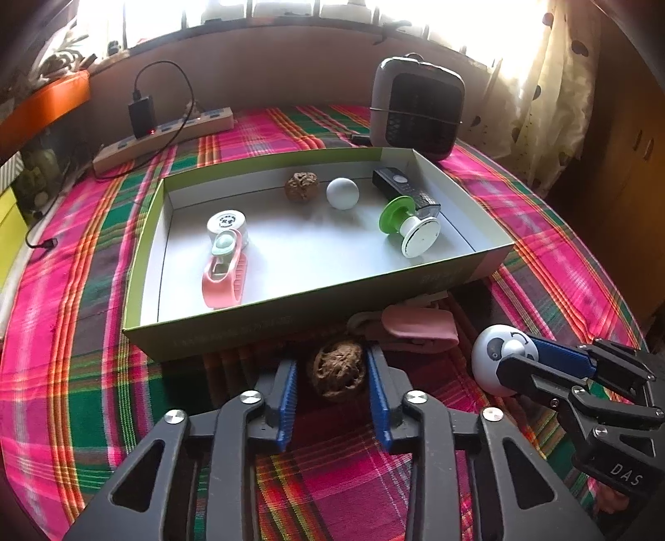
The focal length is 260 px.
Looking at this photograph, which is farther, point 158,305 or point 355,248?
point 355,248

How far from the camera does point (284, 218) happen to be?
0.191 meters

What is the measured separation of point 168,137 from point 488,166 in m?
0.523

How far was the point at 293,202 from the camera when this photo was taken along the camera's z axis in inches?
8.03

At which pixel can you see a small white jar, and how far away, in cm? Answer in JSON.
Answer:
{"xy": [227, 223], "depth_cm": 15.6}

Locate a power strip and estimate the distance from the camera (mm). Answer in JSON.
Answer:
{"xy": [166, 133], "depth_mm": 284}

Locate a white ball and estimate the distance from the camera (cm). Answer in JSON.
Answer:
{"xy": [342, 194], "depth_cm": 19.0}

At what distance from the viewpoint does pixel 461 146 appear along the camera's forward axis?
0.395 m

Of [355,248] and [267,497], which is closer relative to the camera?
[267,497]

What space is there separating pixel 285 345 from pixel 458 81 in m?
0.339

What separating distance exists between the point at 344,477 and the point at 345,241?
14.7cm

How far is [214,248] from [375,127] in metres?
0.242

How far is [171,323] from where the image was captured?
0.092 metres

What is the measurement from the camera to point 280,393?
3.14 inches

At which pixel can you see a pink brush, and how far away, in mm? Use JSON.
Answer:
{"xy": [225, 275], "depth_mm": 126}

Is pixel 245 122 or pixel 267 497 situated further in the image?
pixel 245 122

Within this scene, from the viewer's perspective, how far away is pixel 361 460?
0.097 metres

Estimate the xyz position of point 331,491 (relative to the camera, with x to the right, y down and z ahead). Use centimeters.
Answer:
(-0.1, 9.3, 8.7)

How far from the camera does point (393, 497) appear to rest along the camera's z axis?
85 millimetres

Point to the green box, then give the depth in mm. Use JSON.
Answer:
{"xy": [233, 329], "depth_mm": 111}

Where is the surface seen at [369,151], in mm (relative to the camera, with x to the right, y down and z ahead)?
(35, -123, 218)

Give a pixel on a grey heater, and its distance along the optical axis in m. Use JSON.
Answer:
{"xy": [416, 112], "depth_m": 0.241}

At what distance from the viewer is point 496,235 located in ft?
0.539
